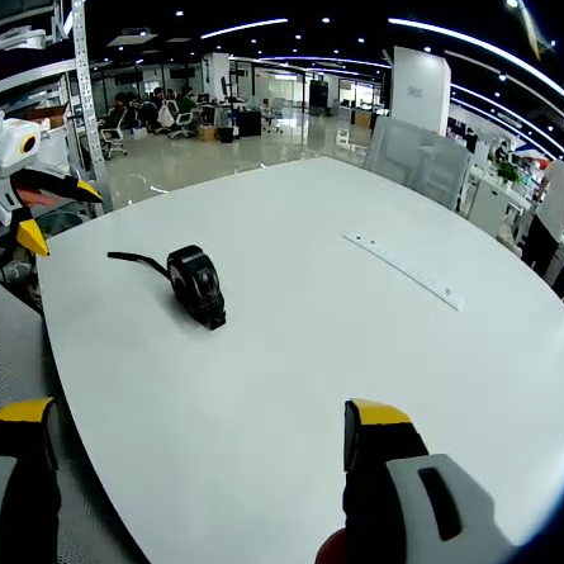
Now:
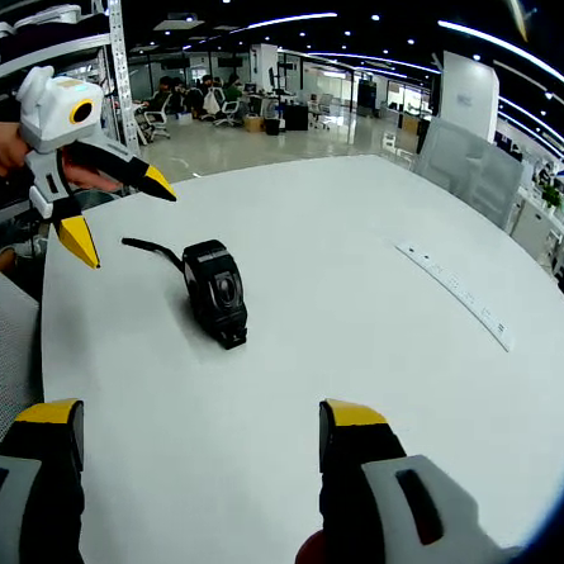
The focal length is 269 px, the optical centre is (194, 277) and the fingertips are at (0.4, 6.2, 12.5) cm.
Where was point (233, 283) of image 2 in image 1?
[212, 276]
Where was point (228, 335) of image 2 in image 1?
[212, 318]
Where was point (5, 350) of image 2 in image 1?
[19, 355]
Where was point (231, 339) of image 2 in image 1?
[214, 321]
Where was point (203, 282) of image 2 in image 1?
[188, 277]
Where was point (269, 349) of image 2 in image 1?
[249, 332]
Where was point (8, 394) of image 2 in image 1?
[26, 392]
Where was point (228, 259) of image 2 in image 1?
[205, 258]
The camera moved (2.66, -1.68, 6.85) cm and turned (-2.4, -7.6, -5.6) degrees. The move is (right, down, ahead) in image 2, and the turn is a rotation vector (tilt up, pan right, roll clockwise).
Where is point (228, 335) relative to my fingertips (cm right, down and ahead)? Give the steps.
Match in image 1: (212, 318)
Lens distortion: small
With the camera's turn undone = (212, 318) rotated by (2.4, 7.6, 5.6) degrees = (244, 310)
Parallax in y = 310 - 335 = -25 px
Pixels from centre = 310 - 277 = 33 px
Depth = (focal length * move down - pixels from centre * move ahead) / parallax = (269 * (-1.68) - 33 * 6.85) / (-25) = (-451.92 - 226.05) / (-25) = -677.97 / (-25) = 27.1 cm
Right of the camera ~ 3.6 cm
Down from the camera ~ 5.9 cm
Offset = (right, down, depth) - fingertips = (3.6, 5.9, 27.1) - (0.4, 6.2, 12.5) = (3.2, -0.3, 14.6) cm
If I closed now, would that point be between the fingertips? no
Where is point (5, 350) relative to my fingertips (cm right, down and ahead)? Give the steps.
Match in image 1: (19, 355)
Lens distortion: too large to triangulate
Depth by eye ~ 25.6 cm
Right of the camera ~ -22.6 cm
Down from the camera ~ 8.7 cm
Offset = (right, down, depth) - fingertips = (-22.6, 8.7, 25.6) - (0.4, 6.2, 12.5) = (-23.0, 2.5, 13.1) cm
If I closed now, would that point be between the fingertips? no
